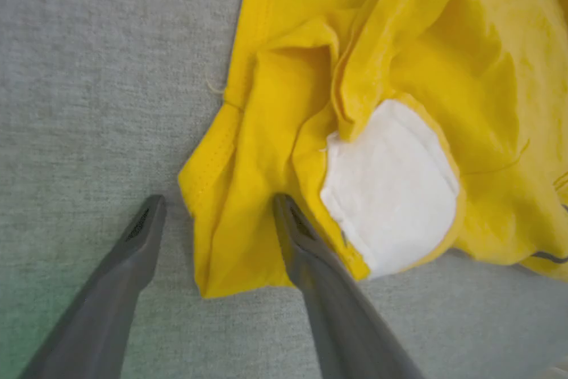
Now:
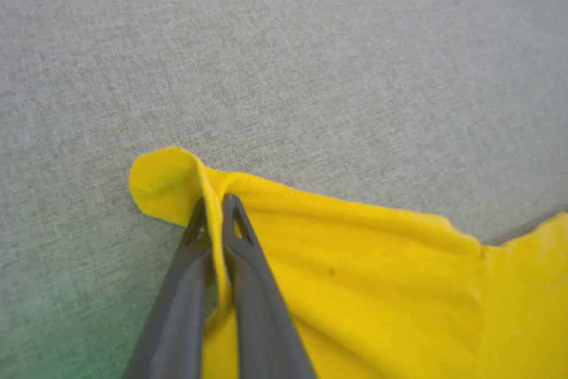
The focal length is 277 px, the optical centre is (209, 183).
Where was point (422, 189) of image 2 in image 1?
out of view
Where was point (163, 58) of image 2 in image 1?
out of view
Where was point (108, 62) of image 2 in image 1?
out of view
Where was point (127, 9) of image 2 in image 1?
out of view
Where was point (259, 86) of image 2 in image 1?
out of view
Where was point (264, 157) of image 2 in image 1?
out of view
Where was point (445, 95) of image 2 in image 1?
out of view
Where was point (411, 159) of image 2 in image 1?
out of view
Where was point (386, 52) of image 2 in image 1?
out of view
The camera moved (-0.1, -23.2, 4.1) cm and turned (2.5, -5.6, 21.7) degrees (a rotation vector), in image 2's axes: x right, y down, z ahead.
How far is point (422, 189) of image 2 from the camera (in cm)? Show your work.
Match in image 1: out of view, so can't triangulate
Depth by eye ≈ 10.8 cm
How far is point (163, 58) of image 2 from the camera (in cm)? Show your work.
Match in image 1: out of view, so can't triangulate
Depth by eye ≈ 10.6 cm
